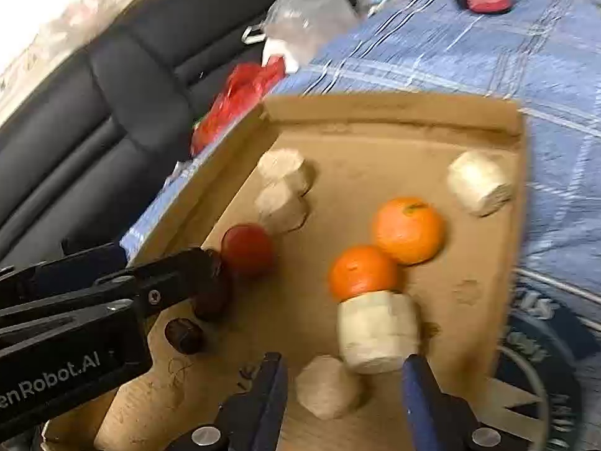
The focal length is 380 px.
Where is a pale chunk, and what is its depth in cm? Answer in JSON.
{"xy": [329, 387], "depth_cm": 15.6}
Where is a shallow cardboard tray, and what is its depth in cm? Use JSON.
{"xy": [391, 108], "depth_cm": 24.3}
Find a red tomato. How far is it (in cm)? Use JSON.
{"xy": [248, 249], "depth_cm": 20.8}
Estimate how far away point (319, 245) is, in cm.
22.5
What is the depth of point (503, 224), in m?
0.197
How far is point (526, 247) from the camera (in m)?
0.187
